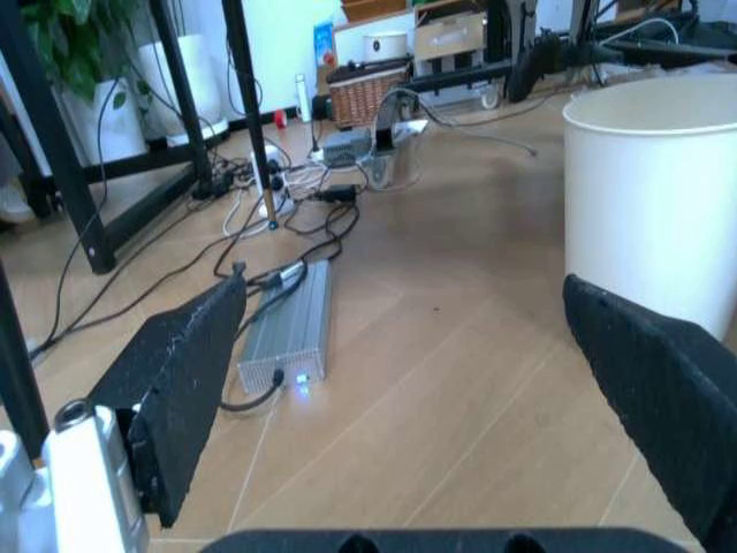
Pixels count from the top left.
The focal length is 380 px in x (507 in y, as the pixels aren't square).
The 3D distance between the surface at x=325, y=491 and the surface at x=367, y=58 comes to 183.2 cm.
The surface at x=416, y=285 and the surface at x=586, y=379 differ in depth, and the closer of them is the surface at x=586, y=379.
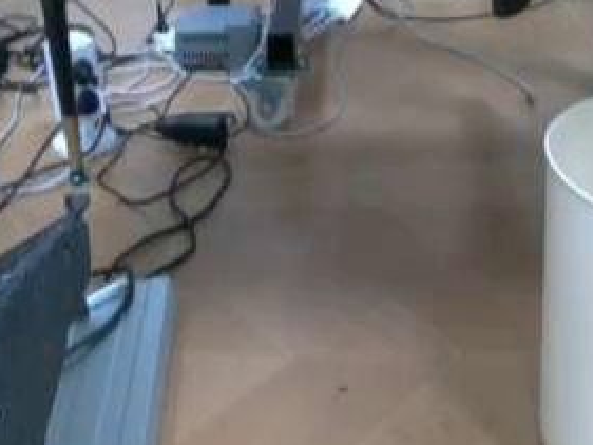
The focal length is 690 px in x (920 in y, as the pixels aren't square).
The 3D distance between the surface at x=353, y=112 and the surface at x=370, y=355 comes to 58.6 cm.
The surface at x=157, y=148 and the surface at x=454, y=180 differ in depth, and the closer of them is the surface at x=454, y=180.
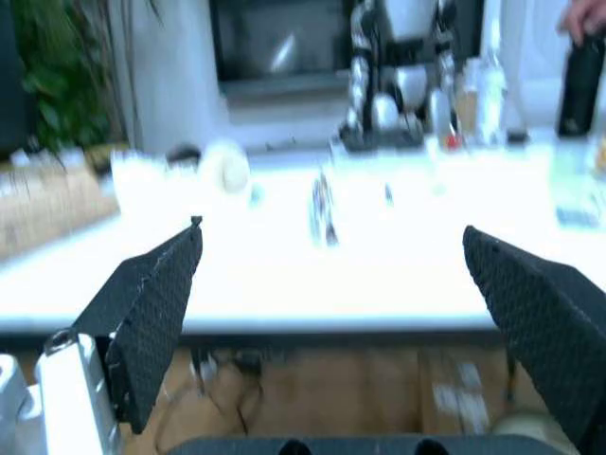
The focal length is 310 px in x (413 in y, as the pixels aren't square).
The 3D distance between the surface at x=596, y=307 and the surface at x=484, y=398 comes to 106.3 cm.
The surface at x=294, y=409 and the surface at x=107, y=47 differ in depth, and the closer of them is the surface at x=294, y=409.
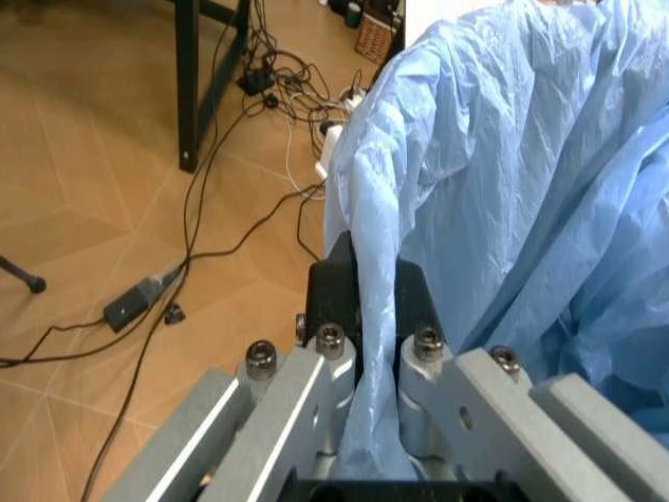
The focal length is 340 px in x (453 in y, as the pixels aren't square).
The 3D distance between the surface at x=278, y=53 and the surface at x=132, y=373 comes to 138.8 cm.
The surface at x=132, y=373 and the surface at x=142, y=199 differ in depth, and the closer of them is the surface at x=132, y=373.
